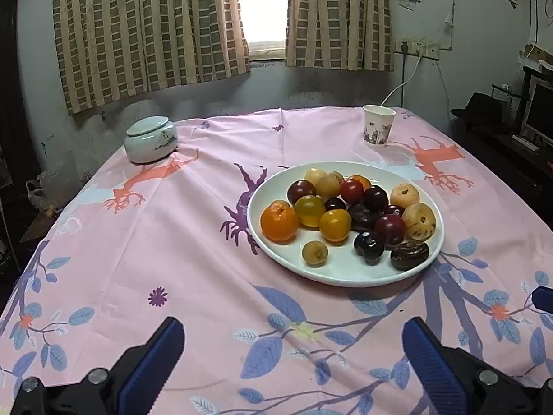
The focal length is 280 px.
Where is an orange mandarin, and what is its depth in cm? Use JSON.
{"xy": [279, 223], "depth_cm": 32.0}
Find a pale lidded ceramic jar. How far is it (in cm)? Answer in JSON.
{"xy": [151, 139], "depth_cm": 53.8}
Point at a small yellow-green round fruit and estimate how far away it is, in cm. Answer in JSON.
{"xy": [315, 252], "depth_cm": 30.2}
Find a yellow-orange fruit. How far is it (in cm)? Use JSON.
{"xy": [334, 225], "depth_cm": 32.0}
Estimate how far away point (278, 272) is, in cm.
30.6
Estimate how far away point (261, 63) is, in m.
1.04
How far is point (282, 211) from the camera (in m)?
0.32
